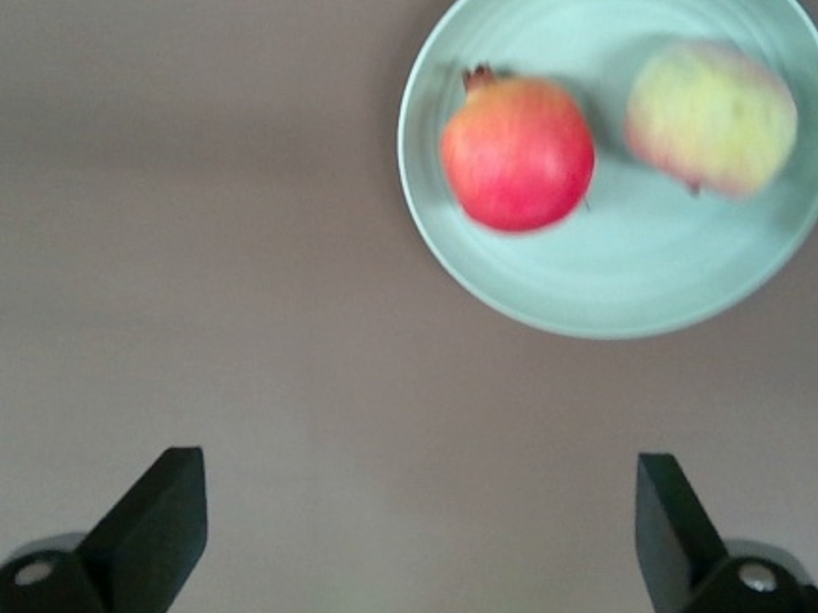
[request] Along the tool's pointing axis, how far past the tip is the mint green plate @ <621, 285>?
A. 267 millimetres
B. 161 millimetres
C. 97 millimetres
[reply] A. 267 millimetres
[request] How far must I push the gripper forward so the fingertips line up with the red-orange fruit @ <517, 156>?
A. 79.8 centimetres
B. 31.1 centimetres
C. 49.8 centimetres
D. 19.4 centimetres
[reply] D. 19.4 centimetres
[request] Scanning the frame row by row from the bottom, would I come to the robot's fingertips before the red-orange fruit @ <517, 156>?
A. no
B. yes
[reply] B. yes
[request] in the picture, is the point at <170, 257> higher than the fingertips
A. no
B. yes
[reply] B. yes
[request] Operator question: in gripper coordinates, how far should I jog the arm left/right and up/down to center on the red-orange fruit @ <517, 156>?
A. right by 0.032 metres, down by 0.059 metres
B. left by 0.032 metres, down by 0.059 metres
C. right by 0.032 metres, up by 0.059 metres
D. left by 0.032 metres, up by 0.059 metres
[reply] C. right by 0.032 metres, up by 0.059 metres
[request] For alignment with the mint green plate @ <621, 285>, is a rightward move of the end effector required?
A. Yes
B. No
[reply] A. Yes
